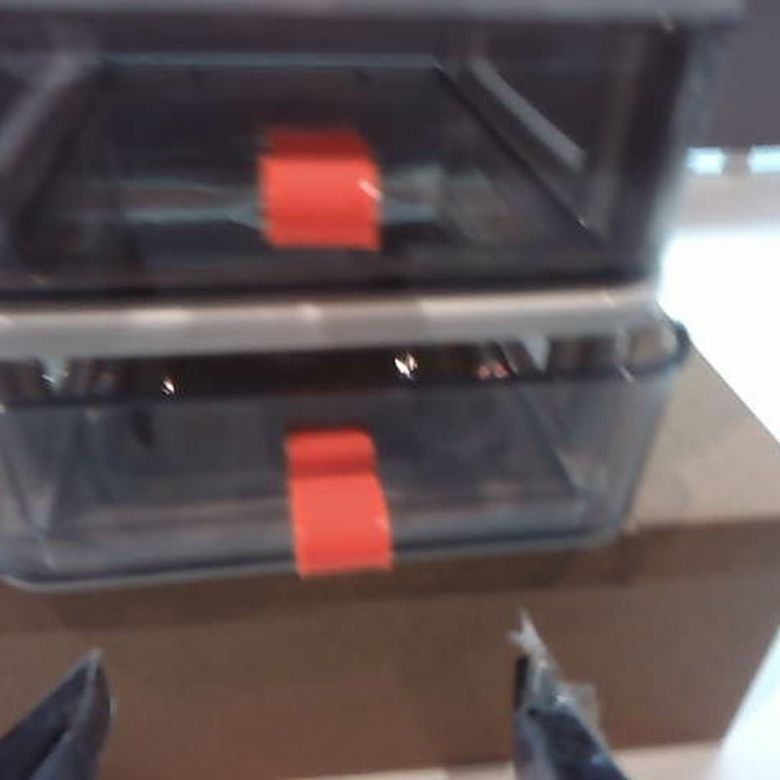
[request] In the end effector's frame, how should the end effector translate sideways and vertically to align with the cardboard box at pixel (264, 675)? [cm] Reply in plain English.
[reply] The sideways and vertical offset from the gripper's axis to the cardboard box at pixel (264, 675) is 2.1 centimeters left and 7.4 centimeters down.
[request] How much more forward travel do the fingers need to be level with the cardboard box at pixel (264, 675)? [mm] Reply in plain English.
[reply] Depth-wise, along the approach, the cardboard box at pixel (264, 675) lies in front of the fingers by 64 millimeters.
